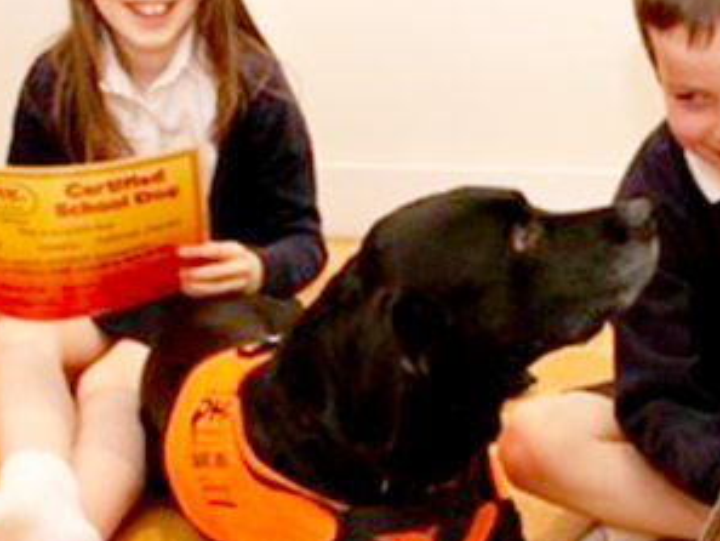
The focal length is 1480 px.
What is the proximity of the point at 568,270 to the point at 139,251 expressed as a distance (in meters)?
0.56

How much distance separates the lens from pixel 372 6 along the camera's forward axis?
2.31 meters

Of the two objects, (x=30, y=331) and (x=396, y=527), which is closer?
(x=396, y=527)

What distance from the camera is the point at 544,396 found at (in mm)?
1633

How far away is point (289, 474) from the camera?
1228 mm

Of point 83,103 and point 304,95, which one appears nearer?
point 83,103

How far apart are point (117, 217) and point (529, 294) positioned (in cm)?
53

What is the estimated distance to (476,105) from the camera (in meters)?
2.30

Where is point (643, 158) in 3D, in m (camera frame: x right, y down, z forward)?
(0.26, -0.10, 1.36)

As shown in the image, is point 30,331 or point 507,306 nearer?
point 507,306

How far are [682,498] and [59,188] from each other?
67cm

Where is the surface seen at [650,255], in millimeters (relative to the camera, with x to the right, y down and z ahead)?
(232, -12, 1162)

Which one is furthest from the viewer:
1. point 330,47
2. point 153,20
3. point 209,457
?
point 330,47

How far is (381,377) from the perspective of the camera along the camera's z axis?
3.59 feet

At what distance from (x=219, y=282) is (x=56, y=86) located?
12.2 inches

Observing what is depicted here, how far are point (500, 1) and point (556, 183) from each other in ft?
0.95

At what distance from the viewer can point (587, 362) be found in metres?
1.87

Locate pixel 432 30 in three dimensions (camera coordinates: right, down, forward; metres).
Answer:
(0.11, -0.37, 2.28)

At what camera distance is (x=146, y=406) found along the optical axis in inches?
61.0

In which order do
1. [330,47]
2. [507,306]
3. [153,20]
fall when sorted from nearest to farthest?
[507,306] < [153,20] < [330,47]

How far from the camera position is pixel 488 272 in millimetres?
1121

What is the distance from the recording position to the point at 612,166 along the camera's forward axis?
7.39ft

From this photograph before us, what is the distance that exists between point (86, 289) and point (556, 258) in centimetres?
58
